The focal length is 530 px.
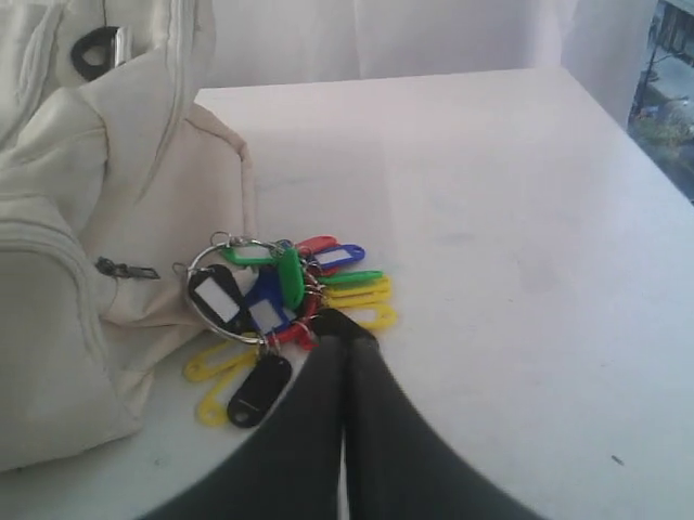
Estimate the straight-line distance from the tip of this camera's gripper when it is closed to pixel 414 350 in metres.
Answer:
0.213

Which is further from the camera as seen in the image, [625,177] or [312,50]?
[312,50]

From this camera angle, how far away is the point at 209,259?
0.351 meters

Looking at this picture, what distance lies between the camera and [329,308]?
1.131ft

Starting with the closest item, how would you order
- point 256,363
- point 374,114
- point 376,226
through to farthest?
1. point 256,363
2. point 376,226
3. point 374,114

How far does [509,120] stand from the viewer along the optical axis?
563mm

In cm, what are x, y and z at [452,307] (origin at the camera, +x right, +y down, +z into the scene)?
(7.1, 4.5, 35.3)

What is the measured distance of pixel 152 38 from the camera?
0.312 metres

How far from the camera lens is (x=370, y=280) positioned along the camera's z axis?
37.3cm

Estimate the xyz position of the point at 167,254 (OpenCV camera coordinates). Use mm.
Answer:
(-109, 9, 327)

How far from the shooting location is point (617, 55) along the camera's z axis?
69.2 centimetres

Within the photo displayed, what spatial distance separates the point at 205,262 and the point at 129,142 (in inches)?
4.69

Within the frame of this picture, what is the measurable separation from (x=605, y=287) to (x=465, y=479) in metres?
0.328

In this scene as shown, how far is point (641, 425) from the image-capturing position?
276 mm

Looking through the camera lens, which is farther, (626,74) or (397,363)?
(626,74)

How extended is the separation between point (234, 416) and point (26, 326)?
0.404 ft

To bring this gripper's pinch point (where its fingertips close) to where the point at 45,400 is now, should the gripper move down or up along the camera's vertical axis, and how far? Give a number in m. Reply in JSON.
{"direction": "down", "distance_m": 0.037}

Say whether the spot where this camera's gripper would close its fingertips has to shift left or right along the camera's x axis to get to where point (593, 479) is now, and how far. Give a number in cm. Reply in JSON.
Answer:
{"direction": "right", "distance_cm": 11.8}

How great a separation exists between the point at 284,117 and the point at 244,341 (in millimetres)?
349

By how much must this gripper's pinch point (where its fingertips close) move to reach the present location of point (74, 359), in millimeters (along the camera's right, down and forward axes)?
(-114, 19, 109)

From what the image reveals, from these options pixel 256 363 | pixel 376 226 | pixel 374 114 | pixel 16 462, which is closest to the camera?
pixel 16 462

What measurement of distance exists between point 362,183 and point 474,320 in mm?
188

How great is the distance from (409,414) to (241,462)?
0.029 metres

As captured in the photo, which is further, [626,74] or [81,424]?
[626,74]

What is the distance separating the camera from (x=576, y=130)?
0.535 meters

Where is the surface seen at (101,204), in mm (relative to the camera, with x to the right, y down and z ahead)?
(-109, -15, 240)

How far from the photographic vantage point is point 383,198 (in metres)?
0.463
